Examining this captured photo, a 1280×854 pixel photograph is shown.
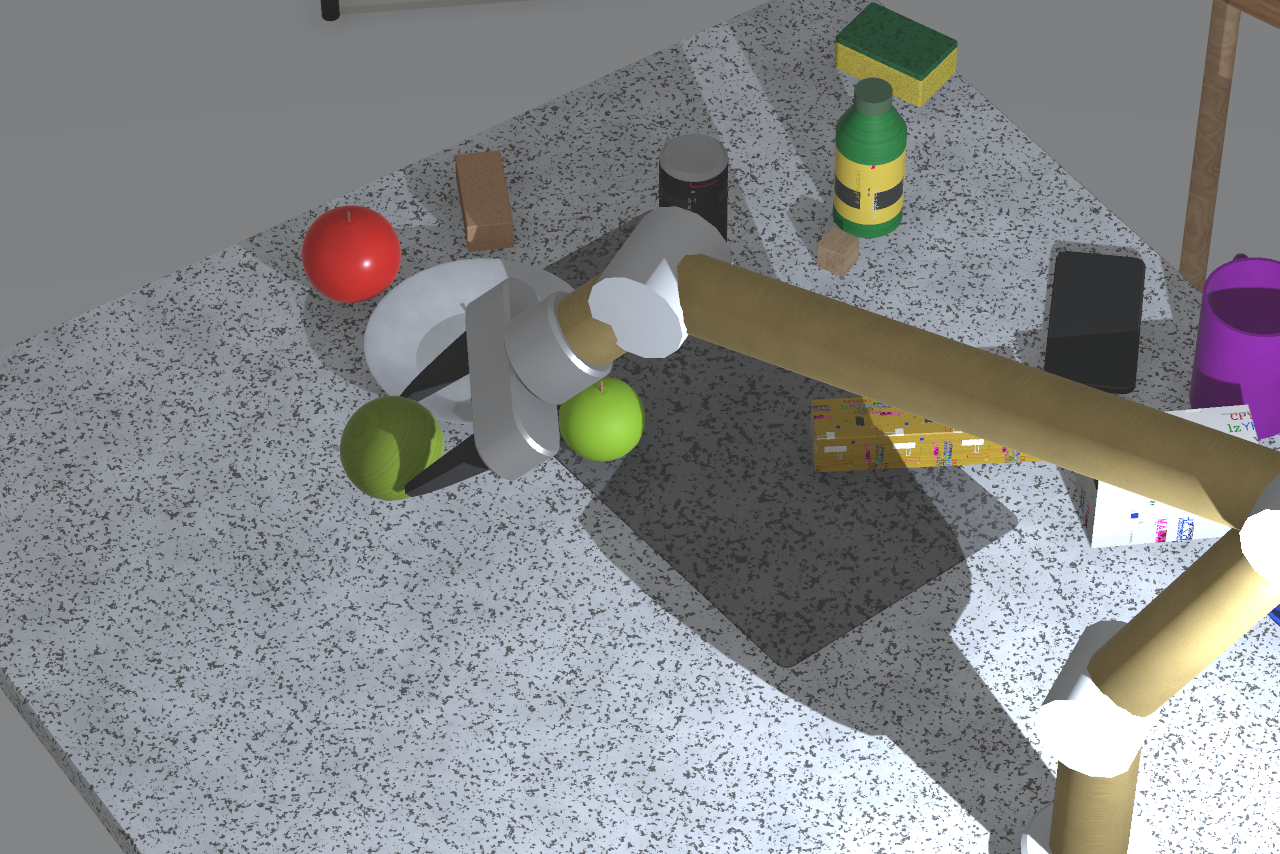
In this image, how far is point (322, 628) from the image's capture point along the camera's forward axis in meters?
3.029

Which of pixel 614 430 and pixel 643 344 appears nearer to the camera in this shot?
pixel 643 344

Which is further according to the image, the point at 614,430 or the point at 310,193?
the point at 310,193

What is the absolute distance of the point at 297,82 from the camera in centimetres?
453.3

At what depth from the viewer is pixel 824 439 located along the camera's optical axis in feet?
10.186

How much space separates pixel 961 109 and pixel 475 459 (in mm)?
747

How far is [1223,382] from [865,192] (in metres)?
0.338

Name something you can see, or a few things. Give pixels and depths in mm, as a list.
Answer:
- block [838,252]: 3264 mm
- sponge [896,53]: 3409 mm

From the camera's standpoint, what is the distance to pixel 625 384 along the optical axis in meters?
3.122

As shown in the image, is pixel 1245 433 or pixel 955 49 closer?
pixel 1245 433

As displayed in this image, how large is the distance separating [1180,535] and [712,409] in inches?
14.60

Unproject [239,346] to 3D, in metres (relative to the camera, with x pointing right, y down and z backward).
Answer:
(-0.311, -0.063, -3.228)

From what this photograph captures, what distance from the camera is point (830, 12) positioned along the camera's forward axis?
3.498 m

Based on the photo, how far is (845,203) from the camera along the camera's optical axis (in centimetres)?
329.2

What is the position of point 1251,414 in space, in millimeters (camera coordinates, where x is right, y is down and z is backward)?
(461, -9, -3135)

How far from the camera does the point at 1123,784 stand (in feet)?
9.056

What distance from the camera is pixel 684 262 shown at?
276.4 cm

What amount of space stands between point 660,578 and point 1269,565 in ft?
2.161
